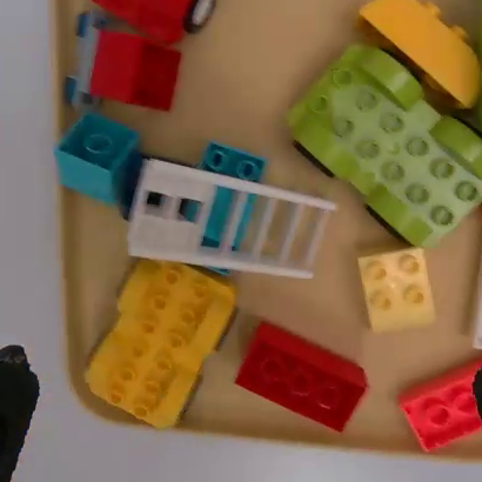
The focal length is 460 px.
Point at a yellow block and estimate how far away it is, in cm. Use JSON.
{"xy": [394, 276], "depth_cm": 23.5}
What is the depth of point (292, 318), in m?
0.27
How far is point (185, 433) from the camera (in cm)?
27.2
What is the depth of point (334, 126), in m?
0.22
